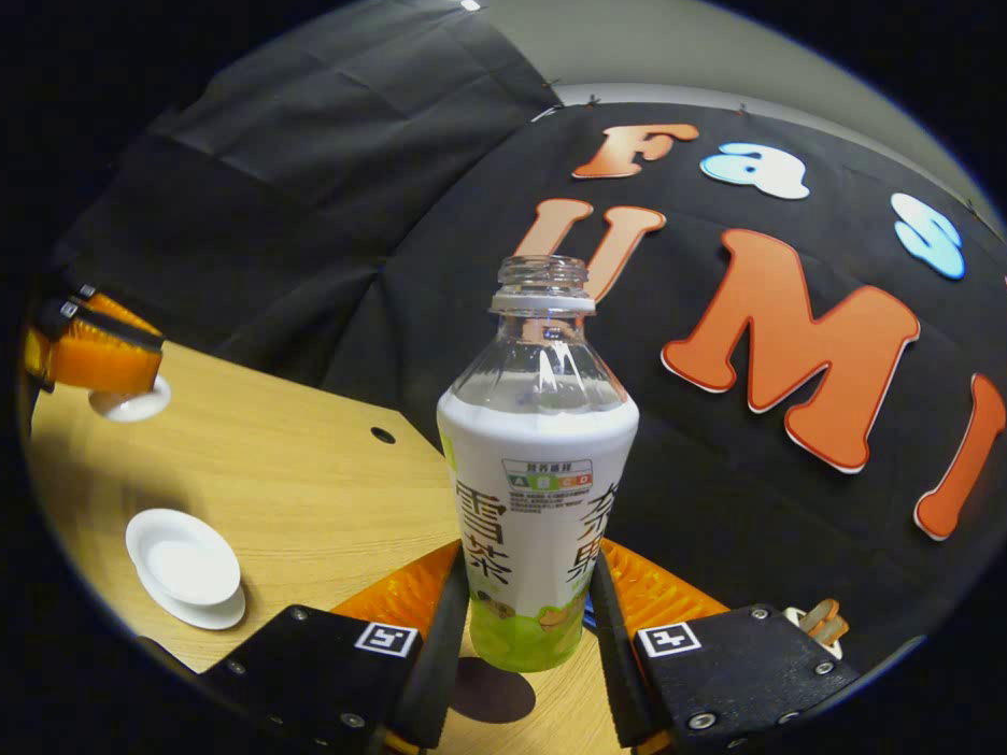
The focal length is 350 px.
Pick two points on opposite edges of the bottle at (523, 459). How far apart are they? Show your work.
True size ≈ 4.9 cm
Opposite edges: (441, 437), (617, 485)
Size in the image = sqrt((617 - 441)^2 + (485 - 437)^2) = 182 px
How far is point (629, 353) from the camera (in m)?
0.511
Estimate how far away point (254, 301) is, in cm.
67.2
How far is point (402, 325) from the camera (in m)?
0.759
